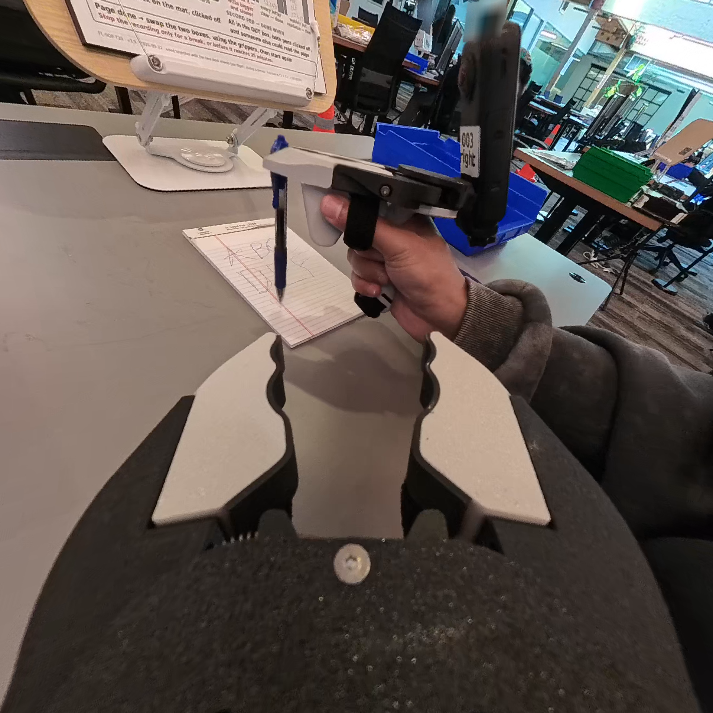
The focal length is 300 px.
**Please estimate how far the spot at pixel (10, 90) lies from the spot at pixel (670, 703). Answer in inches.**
Just about 81.5 in.

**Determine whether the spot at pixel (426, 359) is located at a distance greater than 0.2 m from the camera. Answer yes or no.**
No.

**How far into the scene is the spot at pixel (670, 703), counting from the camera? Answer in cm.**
It's about 3.9 cm away.

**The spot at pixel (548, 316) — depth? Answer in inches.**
It's about 9.1 in away.

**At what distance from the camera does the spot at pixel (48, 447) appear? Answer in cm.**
17.9 cm.

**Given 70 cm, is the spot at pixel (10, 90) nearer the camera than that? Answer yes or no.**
No.

